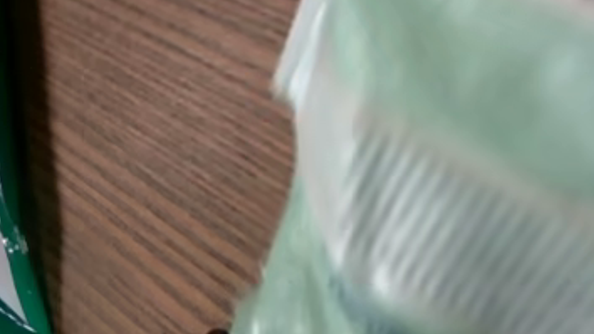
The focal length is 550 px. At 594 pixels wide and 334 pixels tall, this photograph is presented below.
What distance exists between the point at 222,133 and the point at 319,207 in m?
0.019

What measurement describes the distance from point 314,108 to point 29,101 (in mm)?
69

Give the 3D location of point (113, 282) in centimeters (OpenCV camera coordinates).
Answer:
(-4.0, 2.5, 11.6)

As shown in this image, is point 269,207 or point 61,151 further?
point 61,151

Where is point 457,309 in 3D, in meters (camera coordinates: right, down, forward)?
(0.018, 0.017, 0.066)

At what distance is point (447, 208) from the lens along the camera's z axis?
6.2 centimetres

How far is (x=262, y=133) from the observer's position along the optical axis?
0.075 metres

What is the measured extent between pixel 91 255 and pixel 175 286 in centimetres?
2.7

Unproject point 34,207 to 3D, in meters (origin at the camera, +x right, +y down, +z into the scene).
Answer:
(-0.062, 0.010, 0.123)

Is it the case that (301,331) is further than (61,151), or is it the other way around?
(61,151)

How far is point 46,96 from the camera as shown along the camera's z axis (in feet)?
0.333

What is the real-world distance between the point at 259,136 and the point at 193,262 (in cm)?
3.3

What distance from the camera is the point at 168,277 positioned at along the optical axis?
103 mm

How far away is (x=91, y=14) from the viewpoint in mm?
84

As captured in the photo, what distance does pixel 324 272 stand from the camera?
0.242 feet

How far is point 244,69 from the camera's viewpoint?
72 millimetres

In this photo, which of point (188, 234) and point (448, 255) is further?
point (188, 234)

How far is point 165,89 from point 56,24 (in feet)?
0.088

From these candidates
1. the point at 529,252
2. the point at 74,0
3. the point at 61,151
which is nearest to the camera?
the point at 529,252

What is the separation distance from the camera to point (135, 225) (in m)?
0.102

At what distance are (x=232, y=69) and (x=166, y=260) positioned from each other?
0.045m

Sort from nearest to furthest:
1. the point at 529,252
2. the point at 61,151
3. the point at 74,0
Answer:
the point at 529,252 → the point at 74,0 → the point at 61,151

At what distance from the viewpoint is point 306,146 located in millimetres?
70
